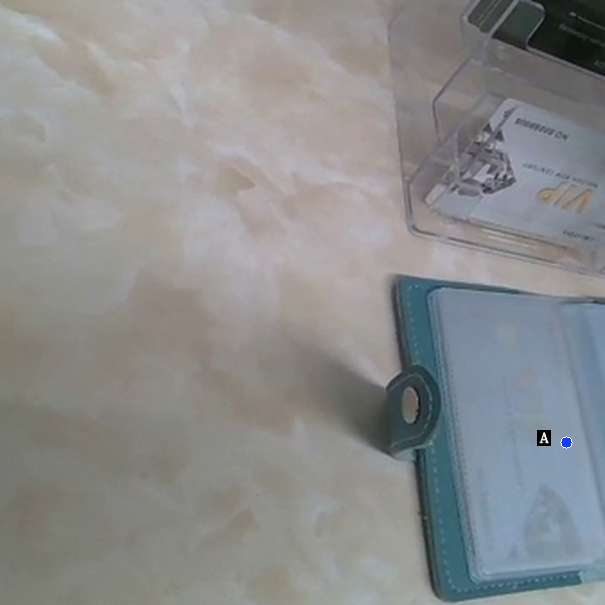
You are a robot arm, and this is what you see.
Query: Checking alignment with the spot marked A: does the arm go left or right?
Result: Right, I think.
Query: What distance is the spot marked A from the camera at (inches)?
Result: I'd estimate 9.7 inches.
